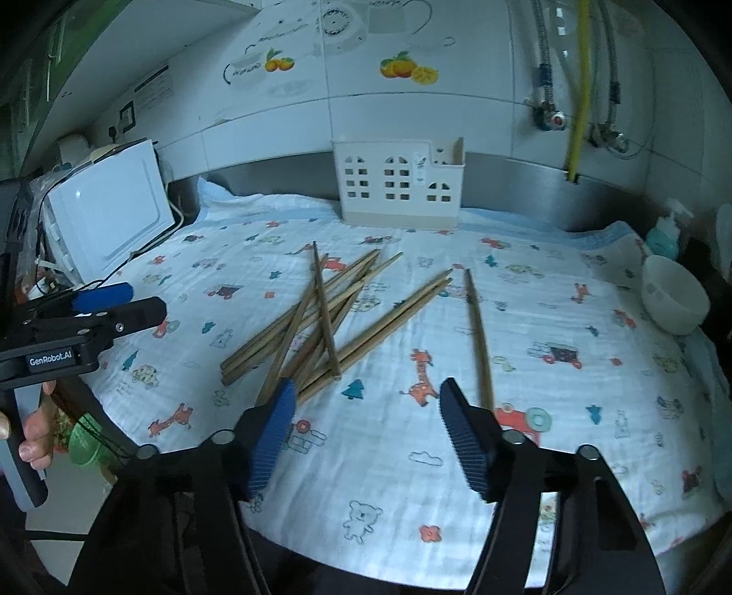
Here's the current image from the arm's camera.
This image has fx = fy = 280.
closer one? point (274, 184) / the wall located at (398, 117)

The wall located at (398, 117).

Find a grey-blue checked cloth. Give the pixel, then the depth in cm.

No grey-blue checked cloth in this image.

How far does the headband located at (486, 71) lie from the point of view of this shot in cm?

No headband in this image.

